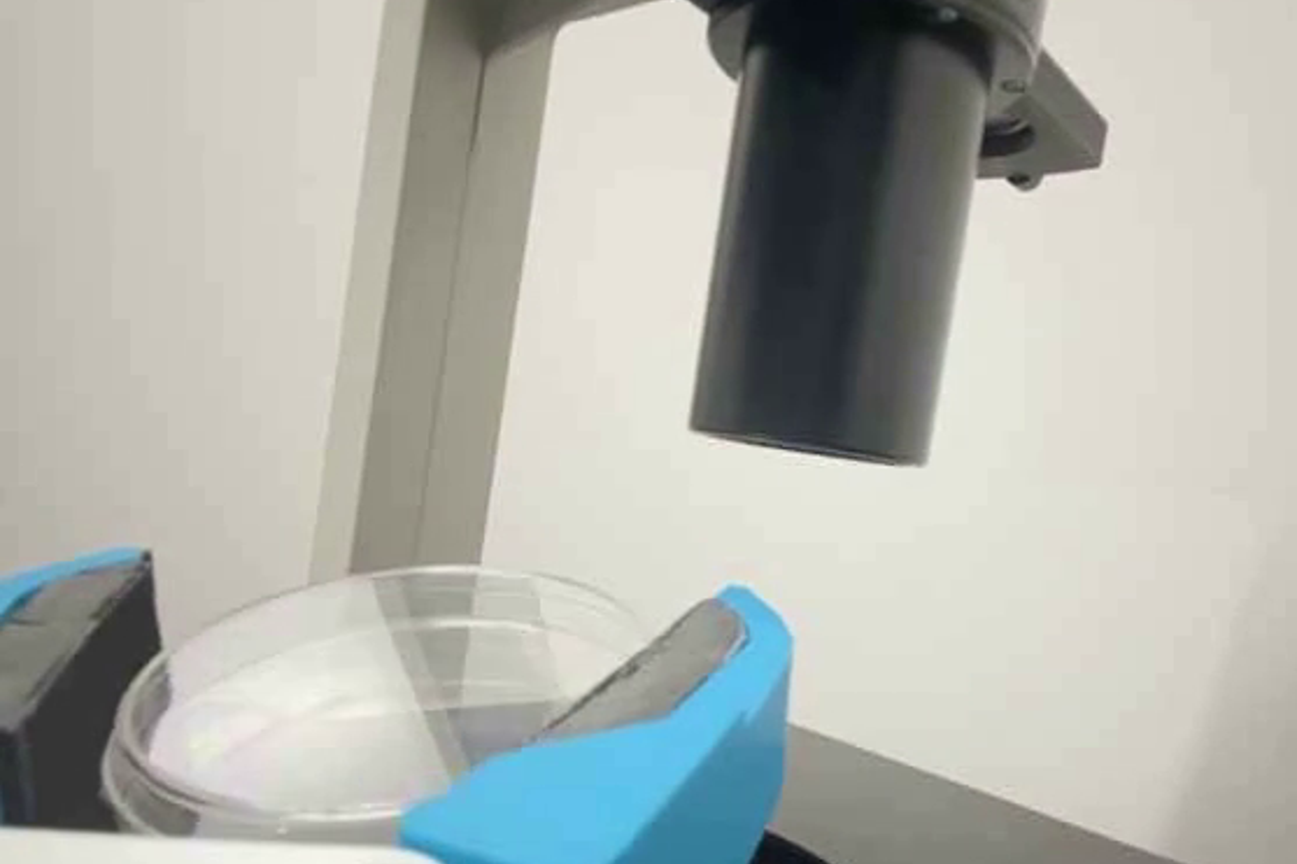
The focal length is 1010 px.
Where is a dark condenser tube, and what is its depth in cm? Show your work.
Position in the image: (862, 91)
Endpoints: (723, 208), (961, 241)
Size in the image = sqrt((961 - 723)^2 + (241 - 208)^2) = 240 px
True size: about 4.1 cm
Depth = focal length * true size / size in the image = 1010 * 4.1 / 240 = 17.3 cm
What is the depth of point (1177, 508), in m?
0.354
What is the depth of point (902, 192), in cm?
16.3
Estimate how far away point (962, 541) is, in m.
0.401
